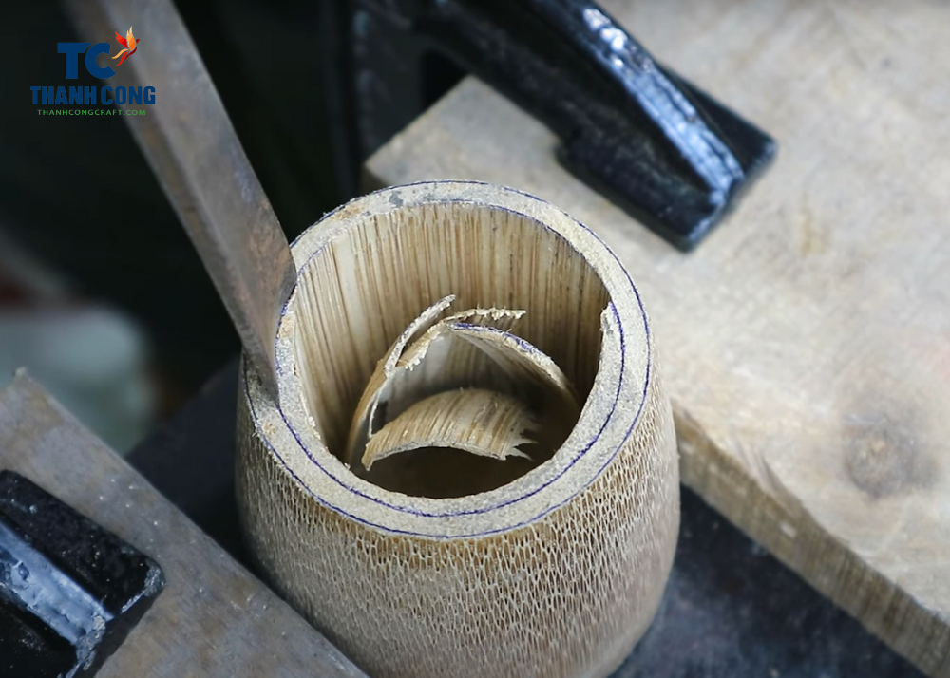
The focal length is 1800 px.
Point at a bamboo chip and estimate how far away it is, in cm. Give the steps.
Location: (457, 426)
Edge pixels: (370, 440), (533, 417)
Apparent size = √((533 - 370)² + (440 - 417)²) = 165 px
Real size ≈ 3.5 cm
Distance = focal length · real size / apparent size = 1800 · 3.5 / 165 = 38.2 cm
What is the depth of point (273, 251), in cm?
34.2
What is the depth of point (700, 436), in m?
0.419
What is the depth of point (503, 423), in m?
0.384
